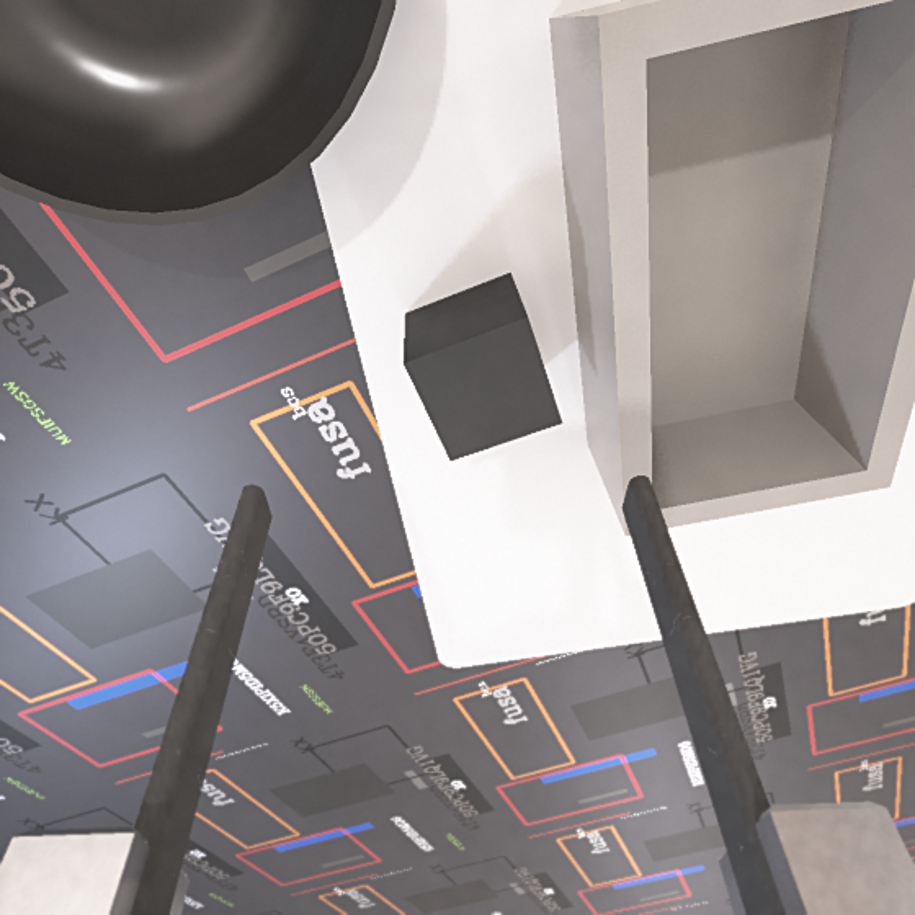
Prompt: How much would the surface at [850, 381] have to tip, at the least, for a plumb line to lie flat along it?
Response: approximately 0°

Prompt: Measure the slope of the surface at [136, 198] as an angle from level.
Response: approximately 71°

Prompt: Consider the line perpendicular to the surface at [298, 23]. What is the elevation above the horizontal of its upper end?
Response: approximately 54°

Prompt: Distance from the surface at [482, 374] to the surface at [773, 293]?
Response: approximately 0.103 m

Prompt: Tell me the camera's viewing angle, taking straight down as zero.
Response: approximately 36°

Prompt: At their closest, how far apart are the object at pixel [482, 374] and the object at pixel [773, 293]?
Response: approximately 0.014 m

